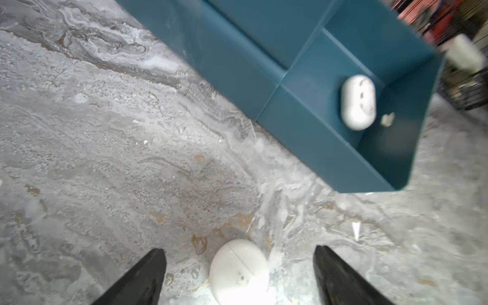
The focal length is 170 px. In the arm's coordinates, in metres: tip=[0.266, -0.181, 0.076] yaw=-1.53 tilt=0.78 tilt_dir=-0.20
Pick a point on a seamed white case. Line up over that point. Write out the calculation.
Seamed white case: pixel (239, 269)
Where the gripper would land: (223, 235)
Error right in the image ≈ 0.010 m
Error up in the image ≈ -0.021 m
Image right, in the arm's axes = (cos(yaw), sin(yaw)) = (cos(-1.53), sin(-1.53)) = (0.041, -0.999)
Image up, in the arm's axes = (-sin(yaw), cos(yaw)) = (0.999, 0.041)
Move = error right * image right + error up * image up = 0.010 * (0.041, -0.999) + (-0.021) * (0.999, 0.041) = (-0.021, -0.011) m
New position = tip + move = (0.266, -0.181) + (-0.021, -0.011) = (0.245, -0.192) m
Distance to move = sqrt((-0.021)^2 + (-0.011)^2) = 0.024 m
Lined up already (within 0.02 m)? 0.024 >= 0.02, so no
